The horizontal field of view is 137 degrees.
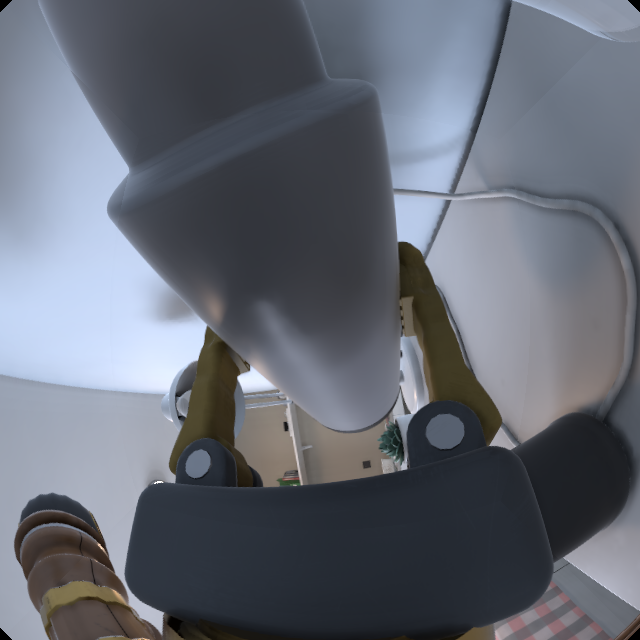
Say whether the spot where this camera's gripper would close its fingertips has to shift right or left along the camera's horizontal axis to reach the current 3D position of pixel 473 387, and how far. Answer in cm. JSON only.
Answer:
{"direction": "right", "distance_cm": 4.2}

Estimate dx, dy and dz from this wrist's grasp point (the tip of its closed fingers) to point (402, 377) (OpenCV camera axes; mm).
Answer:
(173, 134, 393)

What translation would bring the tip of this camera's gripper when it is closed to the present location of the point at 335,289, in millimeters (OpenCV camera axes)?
(6, 8, -75)

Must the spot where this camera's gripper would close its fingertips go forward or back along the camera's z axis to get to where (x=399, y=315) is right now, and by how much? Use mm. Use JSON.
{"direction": "back", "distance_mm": 30}

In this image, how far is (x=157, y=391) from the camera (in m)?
1.678

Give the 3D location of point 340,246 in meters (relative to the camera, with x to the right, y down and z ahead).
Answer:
(0.004, -0.015, 0.052)

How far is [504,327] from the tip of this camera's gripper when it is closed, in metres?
0.149

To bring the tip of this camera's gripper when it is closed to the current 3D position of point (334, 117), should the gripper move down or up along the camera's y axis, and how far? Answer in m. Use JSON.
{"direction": "up", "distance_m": 0.017}

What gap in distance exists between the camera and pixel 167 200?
0.111ft

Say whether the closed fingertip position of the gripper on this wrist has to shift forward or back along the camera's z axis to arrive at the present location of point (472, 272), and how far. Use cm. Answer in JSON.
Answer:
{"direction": "forward", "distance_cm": 7.3}

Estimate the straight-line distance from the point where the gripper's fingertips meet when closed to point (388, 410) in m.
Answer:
0.100

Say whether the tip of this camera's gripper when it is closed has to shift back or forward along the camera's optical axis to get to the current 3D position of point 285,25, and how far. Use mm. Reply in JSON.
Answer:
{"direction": "back", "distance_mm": 109}

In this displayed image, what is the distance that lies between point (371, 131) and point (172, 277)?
0.051 meters

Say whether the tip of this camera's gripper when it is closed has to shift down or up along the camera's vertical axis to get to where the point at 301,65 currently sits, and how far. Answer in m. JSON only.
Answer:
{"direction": "up", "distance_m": 0.032}

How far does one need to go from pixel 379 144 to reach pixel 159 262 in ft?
0.170

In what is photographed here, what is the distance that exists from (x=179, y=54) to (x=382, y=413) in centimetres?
18.7

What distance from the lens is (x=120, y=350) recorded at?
545 mm

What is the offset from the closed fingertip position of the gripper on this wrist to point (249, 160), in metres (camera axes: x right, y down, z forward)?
(-0.008, -0.007, -0.103)

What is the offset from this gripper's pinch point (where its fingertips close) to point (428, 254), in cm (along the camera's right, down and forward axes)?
(13.9, -6.8, 17.8)

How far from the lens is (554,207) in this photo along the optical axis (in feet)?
0.289
